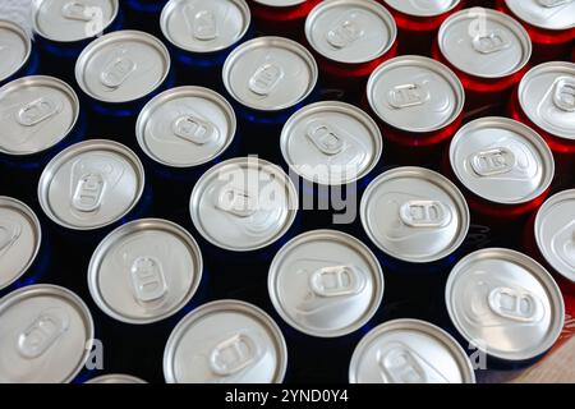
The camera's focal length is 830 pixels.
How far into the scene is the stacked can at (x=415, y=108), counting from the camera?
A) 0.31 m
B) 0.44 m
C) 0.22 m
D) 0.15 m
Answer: B
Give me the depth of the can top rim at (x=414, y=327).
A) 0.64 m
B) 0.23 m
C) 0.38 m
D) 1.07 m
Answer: C
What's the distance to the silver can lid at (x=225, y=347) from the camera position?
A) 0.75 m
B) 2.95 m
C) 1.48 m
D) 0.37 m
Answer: D
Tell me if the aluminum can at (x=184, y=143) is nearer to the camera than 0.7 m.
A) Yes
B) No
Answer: A
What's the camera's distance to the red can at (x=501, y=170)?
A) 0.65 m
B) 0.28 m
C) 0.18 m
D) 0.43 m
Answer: D
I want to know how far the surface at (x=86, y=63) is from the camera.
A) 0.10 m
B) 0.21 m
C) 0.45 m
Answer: C
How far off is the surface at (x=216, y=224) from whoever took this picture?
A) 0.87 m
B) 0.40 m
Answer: B
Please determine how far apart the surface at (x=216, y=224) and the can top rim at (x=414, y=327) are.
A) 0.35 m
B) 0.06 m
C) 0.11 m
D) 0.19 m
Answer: C
